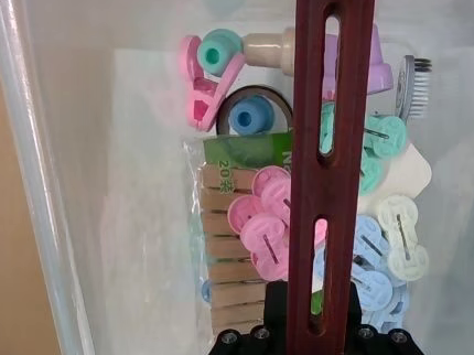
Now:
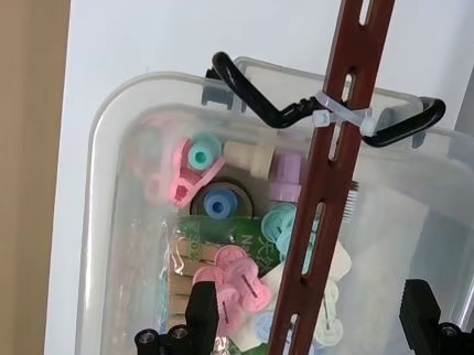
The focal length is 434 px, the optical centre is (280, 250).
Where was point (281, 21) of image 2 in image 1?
out of view
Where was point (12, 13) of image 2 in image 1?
out of view
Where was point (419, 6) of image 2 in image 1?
out of view
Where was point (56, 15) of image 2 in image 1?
out of view
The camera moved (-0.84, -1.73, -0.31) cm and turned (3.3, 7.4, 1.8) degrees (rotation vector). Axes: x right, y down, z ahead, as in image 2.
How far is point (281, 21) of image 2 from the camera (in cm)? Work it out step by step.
In image 1: out of view, so can't triangulate
Depth by eye ≈ 31.8 cm
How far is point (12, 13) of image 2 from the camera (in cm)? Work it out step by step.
In image 1: out of view, so can't triangulate
Depth by eye ≈ 32.9 cm
